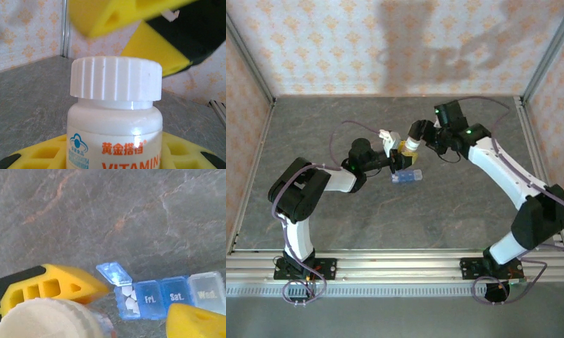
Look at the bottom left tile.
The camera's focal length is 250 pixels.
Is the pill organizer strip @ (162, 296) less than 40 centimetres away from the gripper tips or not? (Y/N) Y.
